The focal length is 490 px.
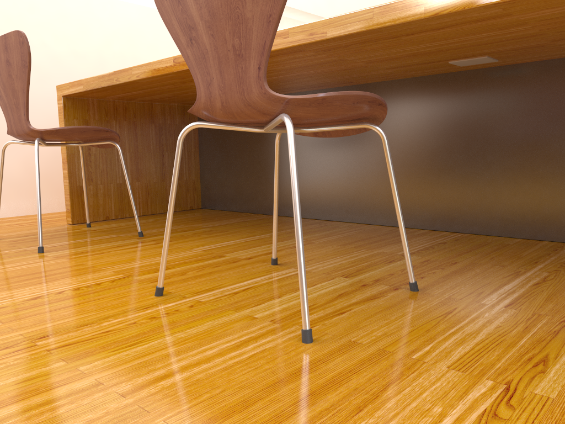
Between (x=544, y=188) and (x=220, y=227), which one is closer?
(x=544, y=188)

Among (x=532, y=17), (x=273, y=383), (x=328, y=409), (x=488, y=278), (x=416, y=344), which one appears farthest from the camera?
(x=488, y=278)

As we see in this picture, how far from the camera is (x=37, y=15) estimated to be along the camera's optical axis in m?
2.55

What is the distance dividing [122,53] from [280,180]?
54.8 inches

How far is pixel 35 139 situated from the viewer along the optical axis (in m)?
1.67

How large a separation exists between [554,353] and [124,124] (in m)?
2.07

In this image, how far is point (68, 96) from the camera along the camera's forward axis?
6.94 feet

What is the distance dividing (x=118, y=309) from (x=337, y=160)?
4.24ft

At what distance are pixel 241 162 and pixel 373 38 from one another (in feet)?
4.48

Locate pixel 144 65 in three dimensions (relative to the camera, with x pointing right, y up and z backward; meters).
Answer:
(-0.47, 0.50, -1.66)

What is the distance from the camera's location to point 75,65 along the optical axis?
2.71 metres

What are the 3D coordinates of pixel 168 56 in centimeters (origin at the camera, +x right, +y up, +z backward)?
(-74, 100, -315)

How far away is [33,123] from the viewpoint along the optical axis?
8.42ft

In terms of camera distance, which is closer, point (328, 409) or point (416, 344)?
point (328, 409)

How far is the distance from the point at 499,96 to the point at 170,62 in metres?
1.07

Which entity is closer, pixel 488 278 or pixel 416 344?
pixel 416 344

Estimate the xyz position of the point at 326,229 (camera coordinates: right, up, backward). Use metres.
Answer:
(0.17, -0.07, -1.87)

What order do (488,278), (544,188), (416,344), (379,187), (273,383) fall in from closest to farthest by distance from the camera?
(273,383) → (416,344) → (488,278) → (544,188) → (379,187)

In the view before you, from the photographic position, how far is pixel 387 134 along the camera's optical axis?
1880mm

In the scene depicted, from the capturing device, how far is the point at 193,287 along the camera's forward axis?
1.10 m

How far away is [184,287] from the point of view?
1.10 m

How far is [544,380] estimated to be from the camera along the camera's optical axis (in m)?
0.63

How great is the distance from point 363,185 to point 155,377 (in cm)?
145
